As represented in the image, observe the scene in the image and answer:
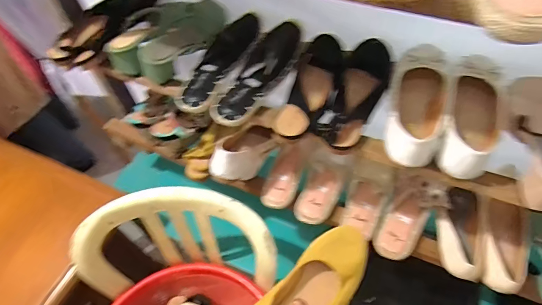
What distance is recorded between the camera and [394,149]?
1.567 feet

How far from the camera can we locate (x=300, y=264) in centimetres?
47.3

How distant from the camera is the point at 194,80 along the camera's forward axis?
1.947 ft

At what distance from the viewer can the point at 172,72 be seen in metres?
0.620

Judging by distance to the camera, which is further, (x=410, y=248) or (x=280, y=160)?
(x=280, y=160)

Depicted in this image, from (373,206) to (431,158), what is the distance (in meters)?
0.226

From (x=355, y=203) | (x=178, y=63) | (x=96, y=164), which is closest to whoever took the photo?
(x=178, y=63)

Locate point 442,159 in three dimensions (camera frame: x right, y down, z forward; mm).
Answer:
(237, 10, 466)

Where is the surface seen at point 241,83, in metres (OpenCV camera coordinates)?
(-0.050, -0.119, 0.583)

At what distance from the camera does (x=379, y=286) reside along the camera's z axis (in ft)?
2.904

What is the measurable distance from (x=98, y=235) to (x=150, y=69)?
38.3 cm

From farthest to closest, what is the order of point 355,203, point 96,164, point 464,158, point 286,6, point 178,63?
point 96,164
point 286,6
point 355,203
point 178,63
point 464,158

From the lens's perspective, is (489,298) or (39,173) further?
(39,173)

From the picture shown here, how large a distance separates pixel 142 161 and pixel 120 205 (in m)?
0.396

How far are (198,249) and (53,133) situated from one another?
130.3 cm

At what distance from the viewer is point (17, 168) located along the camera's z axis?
0.902 meters

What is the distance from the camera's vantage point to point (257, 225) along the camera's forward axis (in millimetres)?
687

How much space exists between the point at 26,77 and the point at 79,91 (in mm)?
168

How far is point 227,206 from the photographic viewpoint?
0.699 meters

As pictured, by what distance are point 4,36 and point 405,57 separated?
1.059m

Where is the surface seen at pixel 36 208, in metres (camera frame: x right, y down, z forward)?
(-0.607, 0.145, 0.875)

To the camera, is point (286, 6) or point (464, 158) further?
point (286, 6)

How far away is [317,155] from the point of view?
2.359 feet
